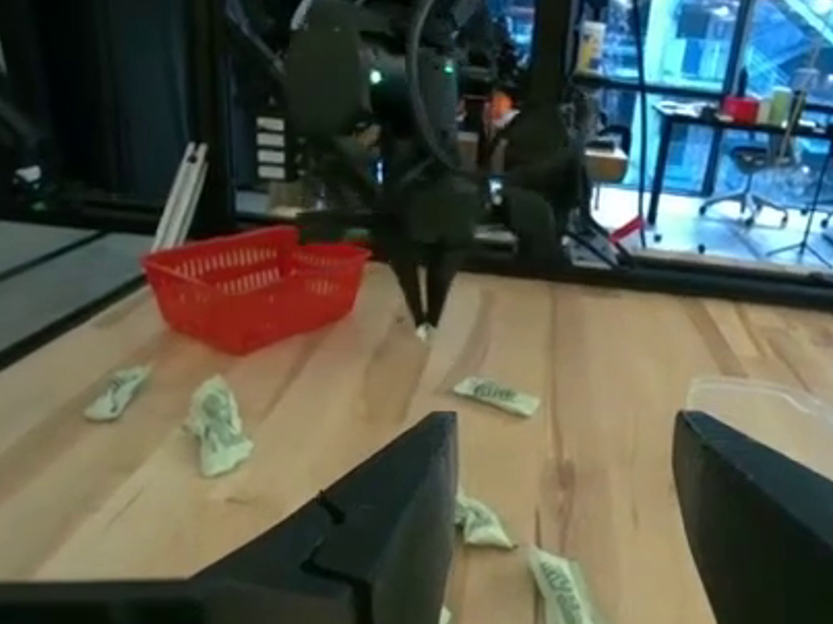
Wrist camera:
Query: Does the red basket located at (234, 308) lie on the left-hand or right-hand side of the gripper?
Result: left
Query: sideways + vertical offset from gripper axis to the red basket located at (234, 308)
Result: left 210 mm, then down 95 mm
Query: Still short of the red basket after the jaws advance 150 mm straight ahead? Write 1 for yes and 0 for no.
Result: 1
